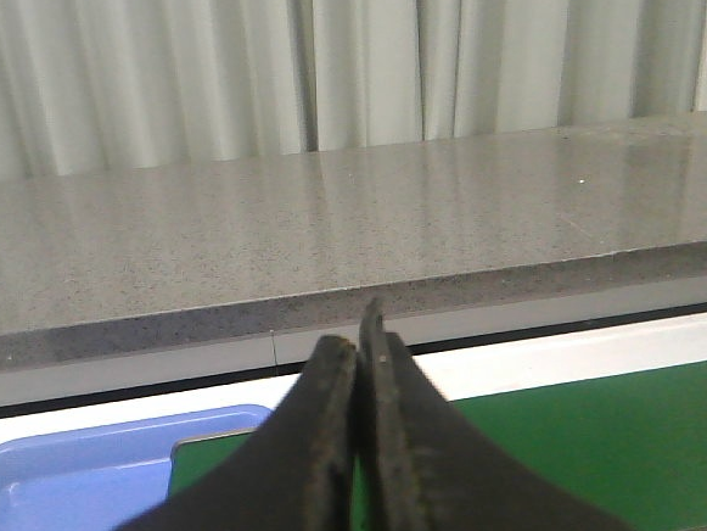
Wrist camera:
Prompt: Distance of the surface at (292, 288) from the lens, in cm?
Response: 62.8 cm

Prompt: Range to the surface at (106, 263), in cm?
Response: 72.7 cm

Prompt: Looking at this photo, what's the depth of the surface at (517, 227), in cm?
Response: 72.3 cm

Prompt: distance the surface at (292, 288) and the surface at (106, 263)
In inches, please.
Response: 10.1 in

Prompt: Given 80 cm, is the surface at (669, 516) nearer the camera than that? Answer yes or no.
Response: yes

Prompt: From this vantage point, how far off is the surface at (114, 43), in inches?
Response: 40.2 in

